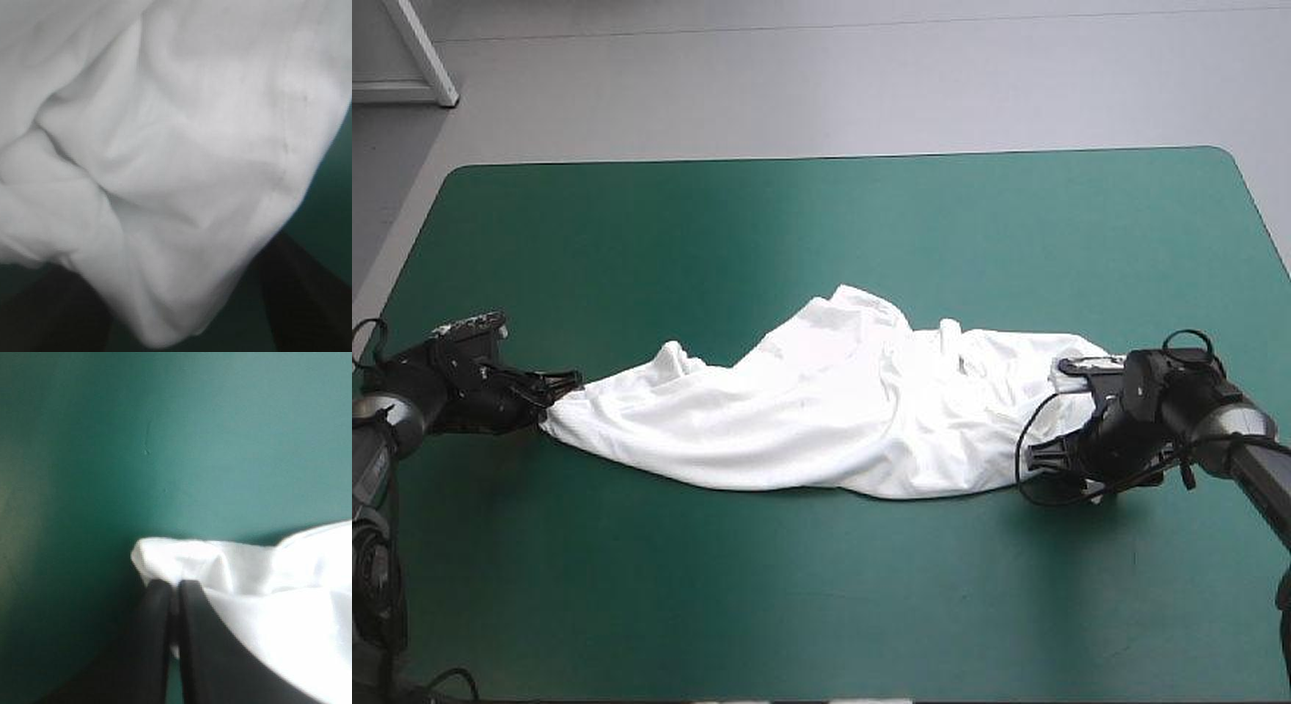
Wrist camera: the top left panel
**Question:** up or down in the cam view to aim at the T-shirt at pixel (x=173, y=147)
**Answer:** up

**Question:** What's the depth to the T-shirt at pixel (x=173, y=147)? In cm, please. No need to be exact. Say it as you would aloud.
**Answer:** nine centimetres

